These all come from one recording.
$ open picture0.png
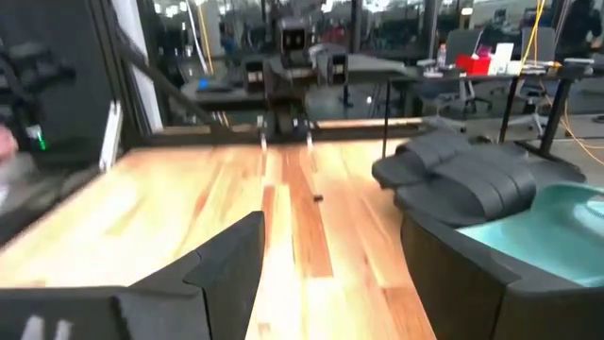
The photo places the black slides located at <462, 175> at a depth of 0.335 metres.
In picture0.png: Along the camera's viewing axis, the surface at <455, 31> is 2.842 metres out.
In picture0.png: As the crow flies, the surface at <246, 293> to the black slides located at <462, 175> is 0.312 metres.
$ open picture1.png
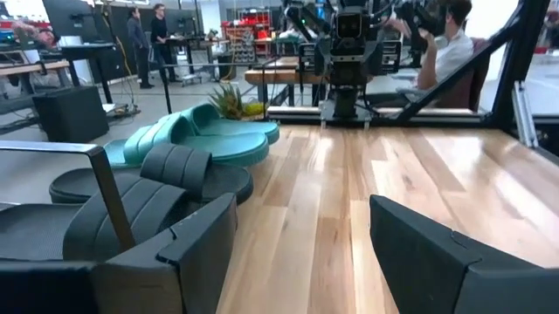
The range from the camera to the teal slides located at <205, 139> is 0.472 metres.
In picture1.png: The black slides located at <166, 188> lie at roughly 0.278 metres from the camera.
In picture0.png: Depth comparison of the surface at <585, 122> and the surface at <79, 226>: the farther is the surface at <585, 122>.
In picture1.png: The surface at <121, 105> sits 4.016 metres from the camera.
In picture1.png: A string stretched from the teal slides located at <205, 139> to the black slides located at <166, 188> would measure 0.204 metres.
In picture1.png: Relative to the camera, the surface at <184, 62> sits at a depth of 5.269 metres.
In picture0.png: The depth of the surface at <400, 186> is 0.378 metres.
